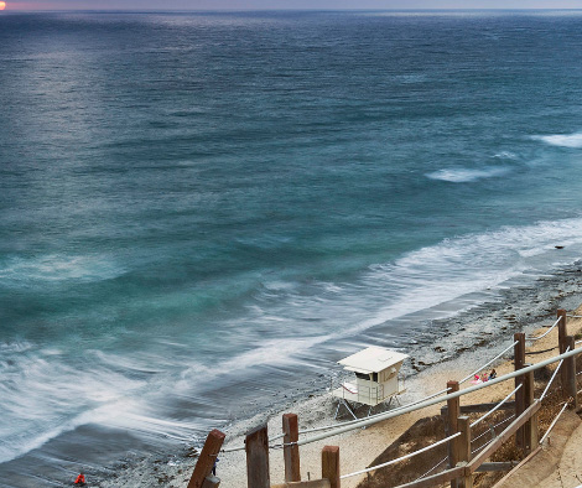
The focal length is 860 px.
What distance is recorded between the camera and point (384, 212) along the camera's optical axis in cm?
4577

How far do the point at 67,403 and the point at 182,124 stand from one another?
57217mm

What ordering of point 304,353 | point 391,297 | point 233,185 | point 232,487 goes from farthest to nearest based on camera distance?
point 233,185 > point 391,297 > point 304,353 > point 232,487

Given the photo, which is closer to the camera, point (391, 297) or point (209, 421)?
point (209, 421)

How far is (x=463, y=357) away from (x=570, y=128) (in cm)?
5644

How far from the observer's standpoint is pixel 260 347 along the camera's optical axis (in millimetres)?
27986

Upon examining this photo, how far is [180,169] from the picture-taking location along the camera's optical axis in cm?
5772

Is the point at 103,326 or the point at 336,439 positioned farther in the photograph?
the point at 103,326

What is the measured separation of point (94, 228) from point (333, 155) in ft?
77.1

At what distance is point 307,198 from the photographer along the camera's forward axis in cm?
4868

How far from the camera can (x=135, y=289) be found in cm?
3397

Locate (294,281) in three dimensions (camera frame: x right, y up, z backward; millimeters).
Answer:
(105, -1514, -34690)

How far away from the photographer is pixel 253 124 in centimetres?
7819

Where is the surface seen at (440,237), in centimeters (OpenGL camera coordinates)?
(702, 32, -4126)

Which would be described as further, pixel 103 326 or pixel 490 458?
pixel 103 326

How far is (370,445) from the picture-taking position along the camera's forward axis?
2100cm

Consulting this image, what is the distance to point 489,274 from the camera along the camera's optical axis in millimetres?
35278

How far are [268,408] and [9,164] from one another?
44604 millimetres

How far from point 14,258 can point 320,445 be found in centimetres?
2215

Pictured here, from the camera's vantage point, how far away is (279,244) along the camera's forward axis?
3965cm

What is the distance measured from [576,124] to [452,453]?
7559 centimetres

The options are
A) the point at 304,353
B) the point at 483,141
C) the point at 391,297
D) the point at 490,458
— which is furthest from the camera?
the point at 483,141

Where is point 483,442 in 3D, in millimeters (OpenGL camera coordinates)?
(2366, -2452, -10813)
